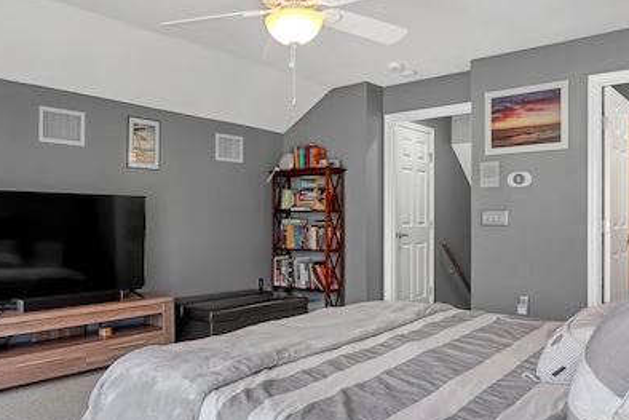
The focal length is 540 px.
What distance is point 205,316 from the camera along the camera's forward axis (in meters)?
4.30

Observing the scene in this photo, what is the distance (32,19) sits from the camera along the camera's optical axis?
3.32 metres

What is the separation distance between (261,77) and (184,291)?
84.4 inches

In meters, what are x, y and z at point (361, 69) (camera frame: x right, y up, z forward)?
(0.41, 1.27, 4.92)

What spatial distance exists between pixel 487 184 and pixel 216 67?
2507 mm

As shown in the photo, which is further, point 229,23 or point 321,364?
point 229,23

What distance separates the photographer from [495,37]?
4.14 metres

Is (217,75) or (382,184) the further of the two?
(382,184)

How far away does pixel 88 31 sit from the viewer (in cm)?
360

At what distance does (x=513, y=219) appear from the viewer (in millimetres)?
4526

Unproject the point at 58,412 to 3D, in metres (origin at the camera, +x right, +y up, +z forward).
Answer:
(-1.53, -1.21, 3.06)

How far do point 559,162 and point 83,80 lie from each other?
373 cm

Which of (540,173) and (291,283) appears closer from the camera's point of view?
(540,173)

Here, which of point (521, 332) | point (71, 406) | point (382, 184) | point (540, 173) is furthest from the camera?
point (382, 184)

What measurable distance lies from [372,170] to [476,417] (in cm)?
412

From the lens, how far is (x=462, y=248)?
6788 millimetres

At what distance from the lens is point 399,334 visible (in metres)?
2.38

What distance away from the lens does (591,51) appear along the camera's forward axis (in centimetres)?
419

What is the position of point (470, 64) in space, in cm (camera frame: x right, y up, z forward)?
(131, 124, 475)

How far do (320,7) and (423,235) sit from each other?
4.06 metres

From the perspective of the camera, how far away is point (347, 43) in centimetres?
419

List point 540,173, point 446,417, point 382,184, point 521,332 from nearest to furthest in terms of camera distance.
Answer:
1. point 446,417
2. point 521,332
3. point 540,173
4. point 382,184

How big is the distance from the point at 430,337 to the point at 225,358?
97cm
